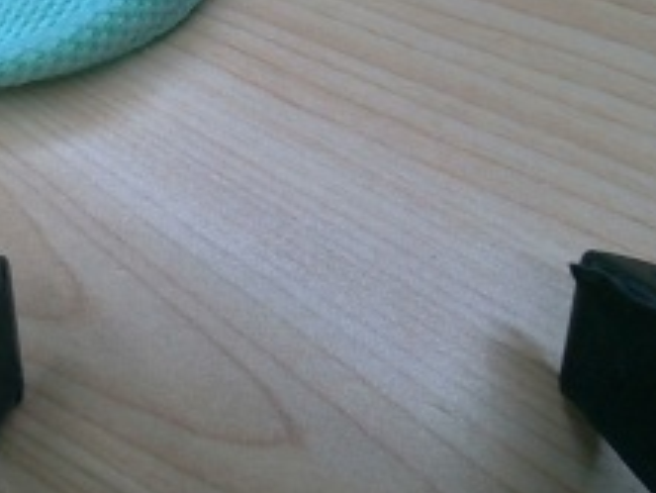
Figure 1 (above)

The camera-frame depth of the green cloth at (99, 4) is 117 mm.
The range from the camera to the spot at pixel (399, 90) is 131 mm.
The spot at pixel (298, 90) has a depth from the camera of 128 mm.
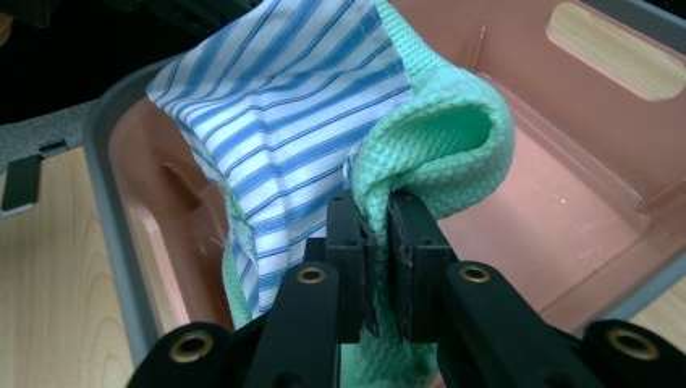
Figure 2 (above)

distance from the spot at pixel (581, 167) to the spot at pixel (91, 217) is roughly 324 mm
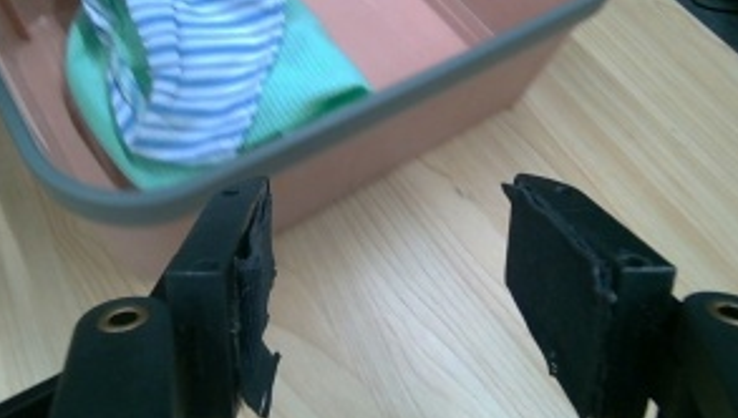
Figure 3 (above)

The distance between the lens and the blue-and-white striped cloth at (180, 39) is 251 mm.
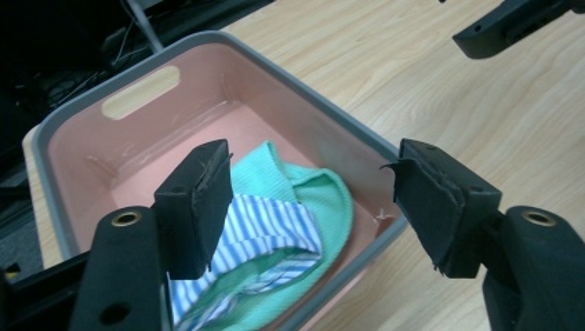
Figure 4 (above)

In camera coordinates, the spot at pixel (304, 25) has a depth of 436 mm.
